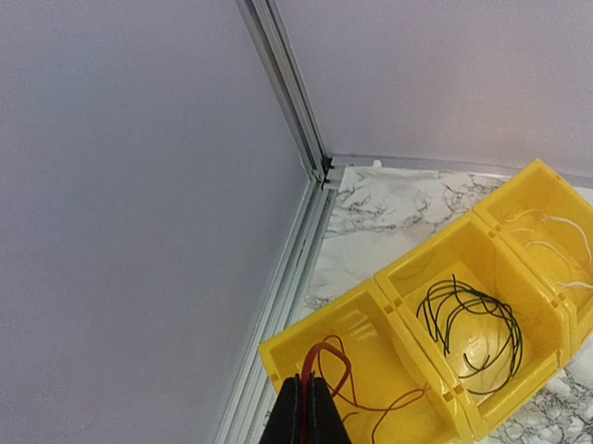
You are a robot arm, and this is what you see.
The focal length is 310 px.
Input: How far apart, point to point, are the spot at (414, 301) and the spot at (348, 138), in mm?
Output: 265 millimetres
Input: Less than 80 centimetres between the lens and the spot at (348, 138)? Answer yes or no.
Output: yes
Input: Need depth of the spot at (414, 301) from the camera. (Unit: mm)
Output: 317 millimetres
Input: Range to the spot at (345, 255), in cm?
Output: 38.0 centimetres
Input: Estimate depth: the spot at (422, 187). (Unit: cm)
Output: 40.1 centimetres
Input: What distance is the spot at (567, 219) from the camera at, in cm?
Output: 26.3 centimetres
